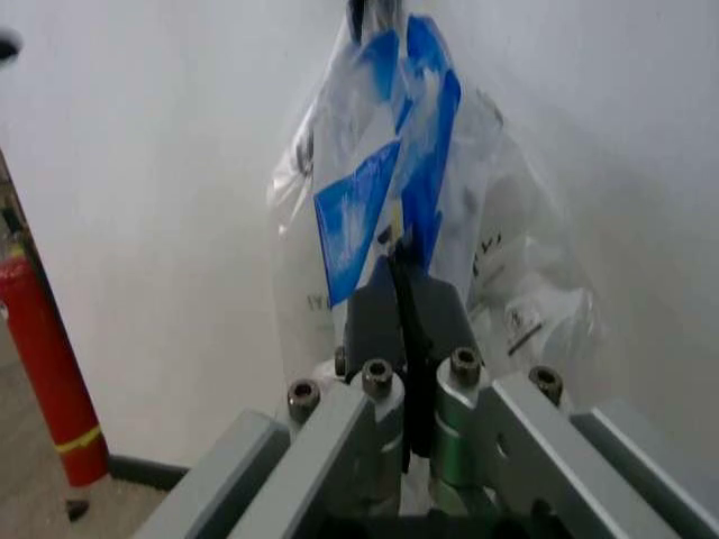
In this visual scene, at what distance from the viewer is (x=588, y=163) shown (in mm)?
359

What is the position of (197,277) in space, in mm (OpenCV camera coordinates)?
(-259, 5, 592)

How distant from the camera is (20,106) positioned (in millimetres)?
650

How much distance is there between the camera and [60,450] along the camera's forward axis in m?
0.846

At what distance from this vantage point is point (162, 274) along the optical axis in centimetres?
62.1

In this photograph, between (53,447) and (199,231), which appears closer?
(199,231)

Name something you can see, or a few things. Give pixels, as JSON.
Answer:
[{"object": "bag", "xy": [393, 202]}]

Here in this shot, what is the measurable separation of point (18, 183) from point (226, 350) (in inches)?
20.35

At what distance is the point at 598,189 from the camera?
14.23 inches

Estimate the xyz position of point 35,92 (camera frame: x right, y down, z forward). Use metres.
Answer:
(-0.557, -0.237, 0.626)

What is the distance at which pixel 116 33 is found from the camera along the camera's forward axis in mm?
529

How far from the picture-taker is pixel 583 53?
33.9cm

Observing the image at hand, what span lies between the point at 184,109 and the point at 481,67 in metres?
0.402

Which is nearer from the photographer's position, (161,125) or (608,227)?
(608,227)

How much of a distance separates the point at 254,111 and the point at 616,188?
16.56 inches

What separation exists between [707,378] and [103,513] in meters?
1.035

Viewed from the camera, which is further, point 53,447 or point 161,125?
point 53,447

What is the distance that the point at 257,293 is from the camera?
1.811 ft
